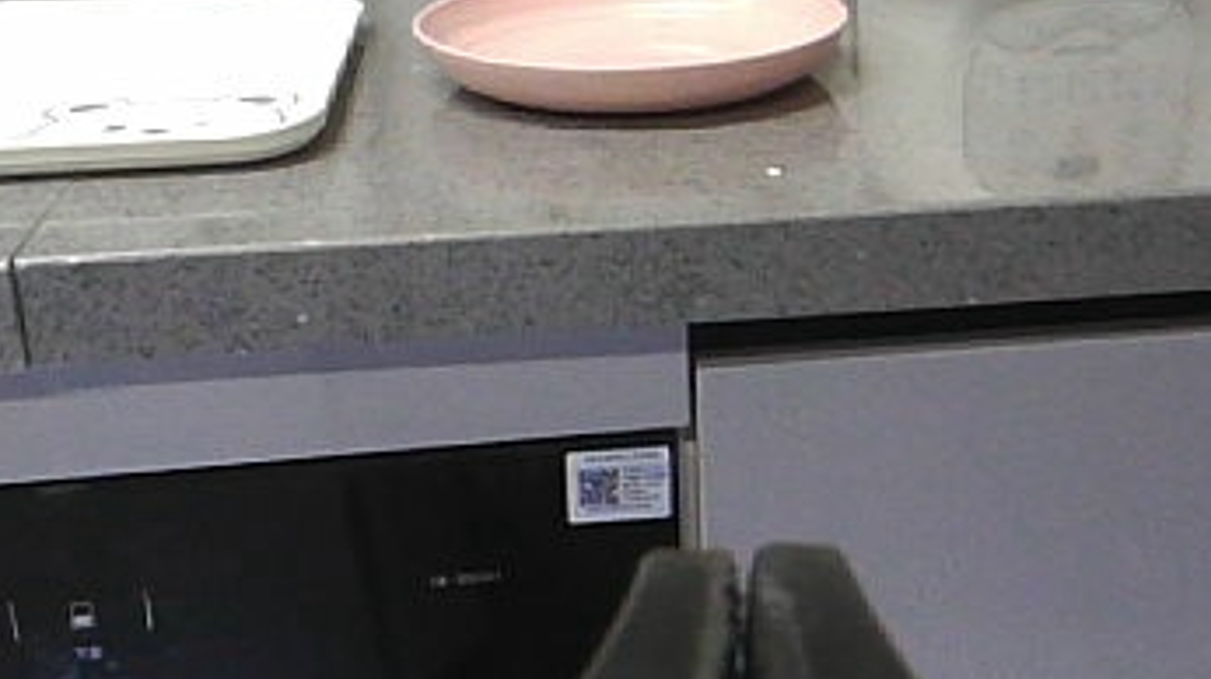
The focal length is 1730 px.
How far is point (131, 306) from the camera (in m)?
0.590
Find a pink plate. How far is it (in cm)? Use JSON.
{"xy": [586, 36], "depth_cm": 83.9}
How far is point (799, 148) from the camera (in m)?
0.690
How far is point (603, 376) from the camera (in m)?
0.639
